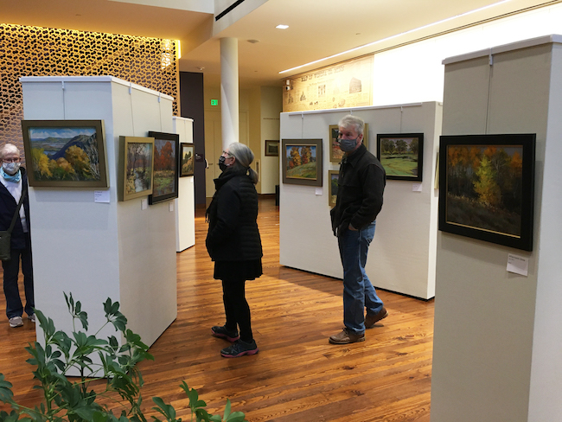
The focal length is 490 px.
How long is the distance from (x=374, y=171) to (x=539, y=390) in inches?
94.0

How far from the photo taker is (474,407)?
2.78 meters

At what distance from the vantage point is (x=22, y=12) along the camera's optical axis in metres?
9.41

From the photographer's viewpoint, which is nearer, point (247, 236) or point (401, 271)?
point (247, 236)

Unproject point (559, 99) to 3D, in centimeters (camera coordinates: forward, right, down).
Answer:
(225, 129, -52)

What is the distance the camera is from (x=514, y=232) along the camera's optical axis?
2414mm

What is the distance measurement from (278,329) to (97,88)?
296cm

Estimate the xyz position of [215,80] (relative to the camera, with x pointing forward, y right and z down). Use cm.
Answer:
(1672, -224, -447)

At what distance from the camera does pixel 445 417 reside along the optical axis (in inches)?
117

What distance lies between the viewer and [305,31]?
1005 cm

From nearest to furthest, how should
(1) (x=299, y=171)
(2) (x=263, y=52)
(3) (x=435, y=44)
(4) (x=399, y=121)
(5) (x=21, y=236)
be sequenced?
1. (5) (x=21, y=236)
2. (4) (x=399, y=121)
3. (1) (x=299, y=171)
4. (3) (x=435, y=44)
5. (2) (x=263, y=52)

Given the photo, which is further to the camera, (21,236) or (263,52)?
(263,52)

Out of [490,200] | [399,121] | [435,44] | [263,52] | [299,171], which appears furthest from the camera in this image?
[263,52]

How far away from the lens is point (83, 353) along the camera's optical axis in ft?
3.56

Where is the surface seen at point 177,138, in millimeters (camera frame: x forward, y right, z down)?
(5164, -1095, -765)

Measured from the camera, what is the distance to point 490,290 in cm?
263

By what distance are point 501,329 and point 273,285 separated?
14.4 feet

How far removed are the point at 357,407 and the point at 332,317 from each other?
6.34ft

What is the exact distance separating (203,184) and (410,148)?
10.2 meters

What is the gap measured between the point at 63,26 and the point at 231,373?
30.4ft

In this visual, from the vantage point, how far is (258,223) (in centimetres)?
1234

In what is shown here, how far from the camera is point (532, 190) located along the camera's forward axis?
7.59 ft

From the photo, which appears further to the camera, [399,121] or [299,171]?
[299,171]
